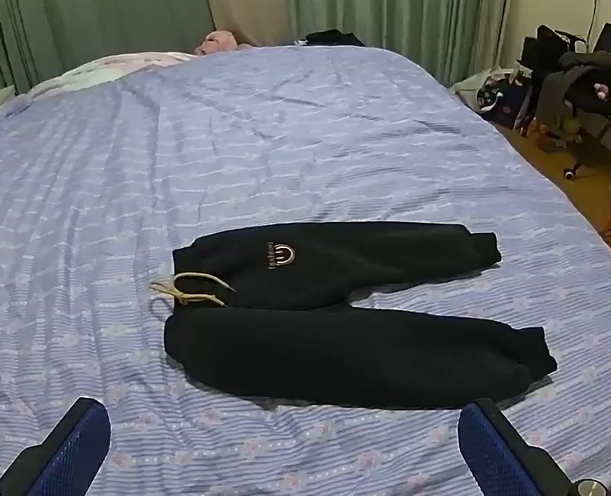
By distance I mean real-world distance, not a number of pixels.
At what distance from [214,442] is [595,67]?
7.599ft

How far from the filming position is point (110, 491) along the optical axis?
15.20 inches

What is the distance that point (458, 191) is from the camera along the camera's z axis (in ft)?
2.63

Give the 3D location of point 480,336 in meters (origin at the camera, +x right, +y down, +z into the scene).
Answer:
(0.231, 0.112, 0.513)

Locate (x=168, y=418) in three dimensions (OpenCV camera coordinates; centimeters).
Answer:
(-16.4, 20.4, 46.2)

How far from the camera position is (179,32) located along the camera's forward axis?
6.737 ft

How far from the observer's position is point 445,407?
1.532ft

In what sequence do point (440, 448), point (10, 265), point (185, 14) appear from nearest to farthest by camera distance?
1. point (440, 448)
2. point (10, 265)
3. point (185, 14)

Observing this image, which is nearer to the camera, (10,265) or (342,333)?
(342,333)

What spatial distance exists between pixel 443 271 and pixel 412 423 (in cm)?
25.2

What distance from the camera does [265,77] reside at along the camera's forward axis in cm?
126.5

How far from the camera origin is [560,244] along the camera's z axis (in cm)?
70.2

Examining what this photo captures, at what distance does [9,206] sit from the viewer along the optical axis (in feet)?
2.58

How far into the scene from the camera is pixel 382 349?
1.616 feet

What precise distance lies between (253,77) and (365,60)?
446 millimetres

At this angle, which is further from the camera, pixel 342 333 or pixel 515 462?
pixel 342 333

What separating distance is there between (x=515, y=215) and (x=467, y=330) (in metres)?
0.36

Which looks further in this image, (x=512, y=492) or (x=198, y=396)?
(x=198, y=396)

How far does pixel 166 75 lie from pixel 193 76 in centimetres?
12.4

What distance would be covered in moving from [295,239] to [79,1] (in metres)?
2.09

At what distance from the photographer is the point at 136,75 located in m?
1.39

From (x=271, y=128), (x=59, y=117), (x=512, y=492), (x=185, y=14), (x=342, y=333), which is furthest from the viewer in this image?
(x=185, y=14)

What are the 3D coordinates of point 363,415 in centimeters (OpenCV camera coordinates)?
(6.9, 19.5, 46.3)
